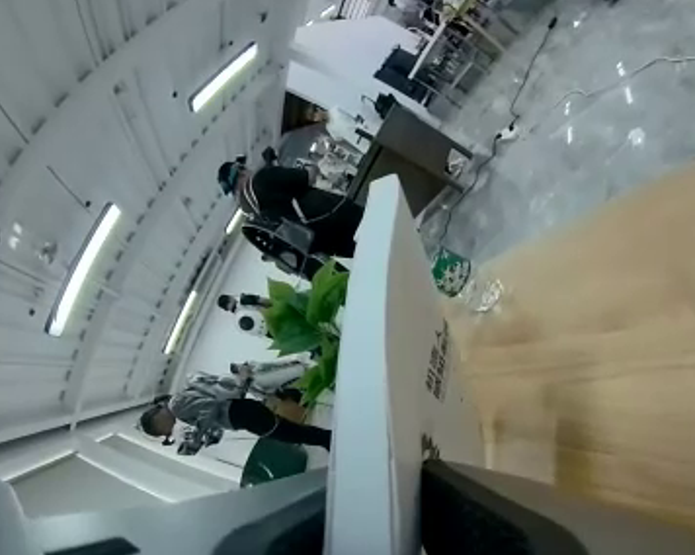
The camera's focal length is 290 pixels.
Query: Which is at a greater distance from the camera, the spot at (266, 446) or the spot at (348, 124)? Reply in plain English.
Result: That's the spot at (348, 124).
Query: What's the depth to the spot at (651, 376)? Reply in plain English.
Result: It's 0.13 m away.
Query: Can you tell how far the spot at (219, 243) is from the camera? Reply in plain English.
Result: Somewhere near 5.04 m.
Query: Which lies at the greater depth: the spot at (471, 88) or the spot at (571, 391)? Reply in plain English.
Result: The spot at (471, 88), I'd say.
